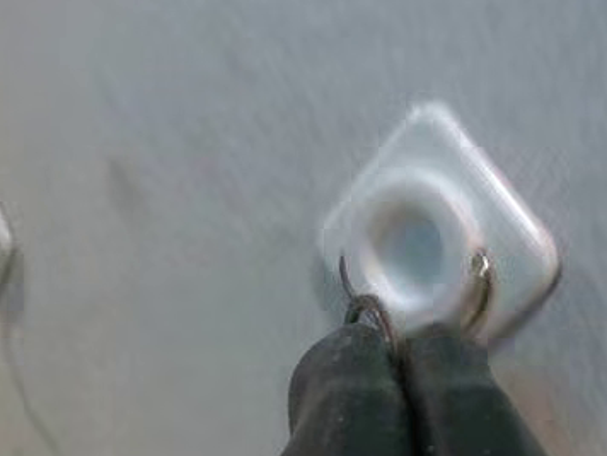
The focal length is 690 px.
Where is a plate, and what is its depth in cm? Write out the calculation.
Location: (439, 228)
Opposite edges: (388, 313), (501, 174)
Span in the image = √((501 − 388)² + (313 − 174)²) = 179 px
True span ≈ 3.3 cm
Depth = focal length × true span ÷ span in the image = 690 × 3.3 ÷ 179 = 12.7 cm
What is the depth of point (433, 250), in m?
0.125
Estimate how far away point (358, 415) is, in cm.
7.4
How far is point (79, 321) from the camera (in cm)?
23.6
